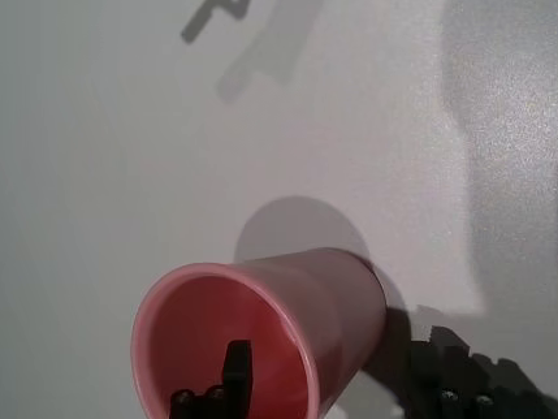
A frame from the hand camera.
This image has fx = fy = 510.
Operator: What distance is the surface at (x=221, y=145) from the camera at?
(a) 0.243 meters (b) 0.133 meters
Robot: a
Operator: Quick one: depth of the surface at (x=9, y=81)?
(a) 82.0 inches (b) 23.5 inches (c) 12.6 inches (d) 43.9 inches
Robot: c
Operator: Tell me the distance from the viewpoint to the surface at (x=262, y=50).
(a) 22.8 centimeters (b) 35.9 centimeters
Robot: a
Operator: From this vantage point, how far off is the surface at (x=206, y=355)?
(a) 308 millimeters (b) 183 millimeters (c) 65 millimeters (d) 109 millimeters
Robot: b
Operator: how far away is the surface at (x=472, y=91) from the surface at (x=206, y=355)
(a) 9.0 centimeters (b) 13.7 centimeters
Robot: b
